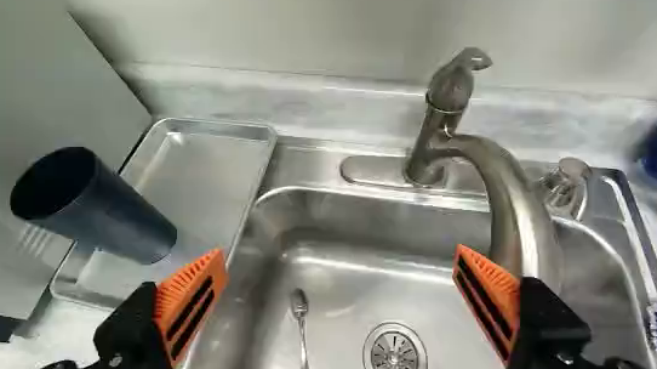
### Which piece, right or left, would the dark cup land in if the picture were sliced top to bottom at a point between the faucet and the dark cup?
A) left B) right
A

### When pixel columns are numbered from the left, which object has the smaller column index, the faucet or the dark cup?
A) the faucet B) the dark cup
B

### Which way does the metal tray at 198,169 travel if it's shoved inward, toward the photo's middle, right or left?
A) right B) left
A

